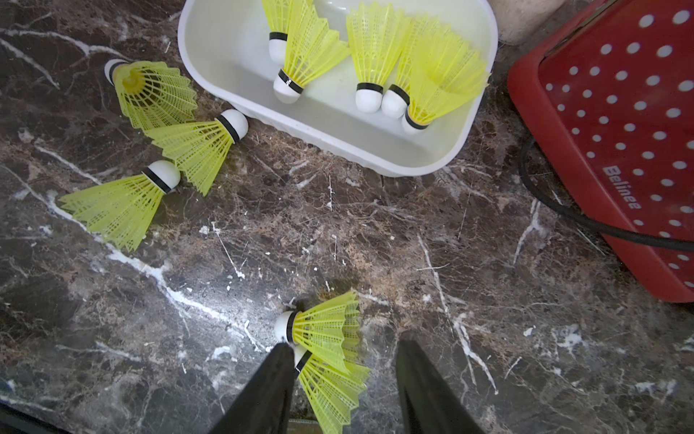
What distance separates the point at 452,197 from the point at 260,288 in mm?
219

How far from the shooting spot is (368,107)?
0.786 feet

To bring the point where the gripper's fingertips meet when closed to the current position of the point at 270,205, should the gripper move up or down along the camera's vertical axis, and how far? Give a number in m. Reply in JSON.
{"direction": "up", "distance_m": 0.061}

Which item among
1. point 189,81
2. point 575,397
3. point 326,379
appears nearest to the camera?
point 326,379

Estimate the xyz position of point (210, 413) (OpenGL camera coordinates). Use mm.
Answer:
(-136, -184, -242)

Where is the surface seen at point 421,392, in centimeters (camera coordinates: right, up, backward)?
(2.2, -4.7, -6.9)

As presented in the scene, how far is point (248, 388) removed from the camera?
0.227ft

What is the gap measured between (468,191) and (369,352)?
18.9 cm

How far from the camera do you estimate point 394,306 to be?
0.253m

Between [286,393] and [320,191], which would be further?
[320,191]

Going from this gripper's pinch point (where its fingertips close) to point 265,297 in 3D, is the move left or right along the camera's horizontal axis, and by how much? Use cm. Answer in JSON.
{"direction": "left", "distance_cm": 8.3}

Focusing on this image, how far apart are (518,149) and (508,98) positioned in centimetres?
5.4

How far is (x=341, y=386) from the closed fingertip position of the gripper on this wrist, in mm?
136

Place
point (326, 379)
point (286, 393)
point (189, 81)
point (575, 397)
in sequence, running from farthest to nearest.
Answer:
1. point (575, 397)
2. point (189, 81)
3. point (326, 379)
4. point (286, 393)

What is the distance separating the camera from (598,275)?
0.860 ft

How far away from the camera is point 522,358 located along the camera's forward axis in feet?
0.837

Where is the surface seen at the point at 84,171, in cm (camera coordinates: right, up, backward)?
(-26.8, 4.2, -24.8)

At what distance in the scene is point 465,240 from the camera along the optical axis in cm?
25.9

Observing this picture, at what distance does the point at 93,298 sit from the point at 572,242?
0.502 m

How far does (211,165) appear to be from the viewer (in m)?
0.227

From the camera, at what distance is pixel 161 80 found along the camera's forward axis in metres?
0.242

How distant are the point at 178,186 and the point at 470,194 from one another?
0.307 meters

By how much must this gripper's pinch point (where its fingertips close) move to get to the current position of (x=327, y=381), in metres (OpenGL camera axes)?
(-0.016, -0.081, -0.112)

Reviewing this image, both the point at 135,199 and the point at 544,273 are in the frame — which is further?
the point at 544,273

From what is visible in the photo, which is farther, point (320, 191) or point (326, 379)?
point (320, 191)

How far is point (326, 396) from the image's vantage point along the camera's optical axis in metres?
0.202

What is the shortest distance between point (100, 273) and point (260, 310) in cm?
16.4
